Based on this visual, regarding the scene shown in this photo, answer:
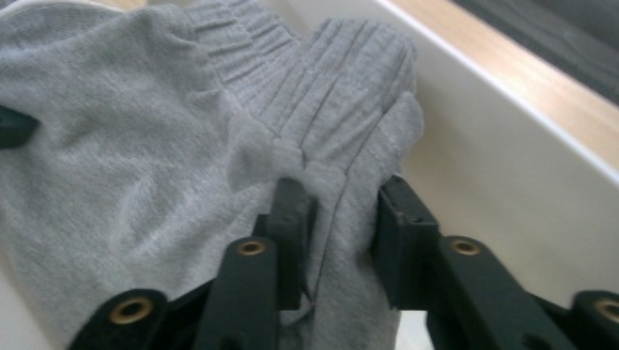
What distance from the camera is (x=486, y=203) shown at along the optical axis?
163mm

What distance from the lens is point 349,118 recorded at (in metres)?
0.090

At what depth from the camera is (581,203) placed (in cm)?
12.3

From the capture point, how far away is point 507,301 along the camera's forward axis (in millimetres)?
54

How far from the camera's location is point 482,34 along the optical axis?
0.280 m

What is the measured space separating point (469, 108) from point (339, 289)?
0.109 meters

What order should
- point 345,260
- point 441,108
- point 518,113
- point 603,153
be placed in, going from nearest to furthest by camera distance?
point 345,260 < point 518,113 < point 441,108 < point 603,153

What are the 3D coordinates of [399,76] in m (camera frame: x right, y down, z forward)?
(0.027, -0.029, 0.093)

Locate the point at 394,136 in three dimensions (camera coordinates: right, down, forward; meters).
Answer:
(0.024, -0.011, 0.089)

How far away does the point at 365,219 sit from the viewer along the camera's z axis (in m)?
0.085

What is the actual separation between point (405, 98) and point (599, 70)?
1622 millimetres

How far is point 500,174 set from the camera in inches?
5.83

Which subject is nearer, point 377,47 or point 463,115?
point 377,47

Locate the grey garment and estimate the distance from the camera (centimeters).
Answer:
[110,168], 13.7 centimeters

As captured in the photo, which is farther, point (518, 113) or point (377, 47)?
point (518, 113)

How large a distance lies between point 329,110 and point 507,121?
0.287 ft

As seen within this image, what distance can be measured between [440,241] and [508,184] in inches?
3.94

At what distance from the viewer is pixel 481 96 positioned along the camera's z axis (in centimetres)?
13.7

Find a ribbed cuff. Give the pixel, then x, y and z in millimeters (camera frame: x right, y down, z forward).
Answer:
(343,80), at (10, -28, 94)
